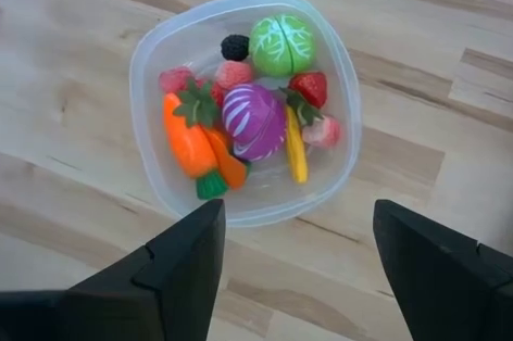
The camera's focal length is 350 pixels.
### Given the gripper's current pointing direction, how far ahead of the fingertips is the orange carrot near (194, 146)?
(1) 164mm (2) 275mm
1

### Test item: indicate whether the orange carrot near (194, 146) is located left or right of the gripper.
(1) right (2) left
2

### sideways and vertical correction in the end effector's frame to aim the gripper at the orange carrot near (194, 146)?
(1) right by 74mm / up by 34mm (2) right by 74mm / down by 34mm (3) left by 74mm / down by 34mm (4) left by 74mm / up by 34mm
3

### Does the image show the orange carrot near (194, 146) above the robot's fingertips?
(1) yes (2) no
1

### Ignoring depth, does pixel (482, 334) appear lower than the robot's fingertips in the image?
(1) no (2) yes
2

